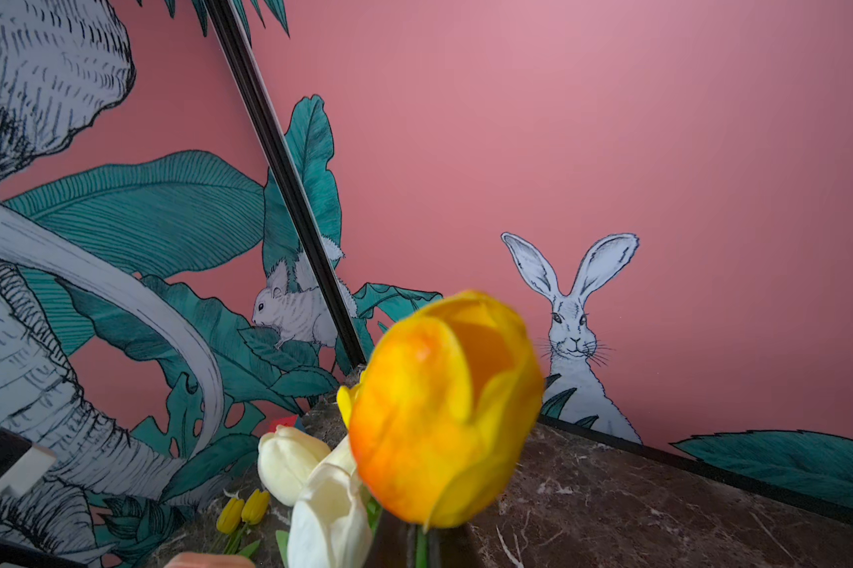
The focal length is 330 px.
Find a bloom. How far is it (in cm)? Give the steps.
Location: (437, 465)
Endpoints: (363, 372), (523, 442)
Size in the image = √((523 - 363)² + (442 - 372)²) = 175 px
Physical size ≈ 3.8 cm
Distance from the camera = focal length × physical size / size in the image = 330 × 3.8 / 175 = 7.2 cm
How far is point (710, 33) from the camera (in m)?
0.285
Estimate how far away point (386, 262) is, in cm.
66.2
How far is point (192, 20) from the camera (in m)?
0.582
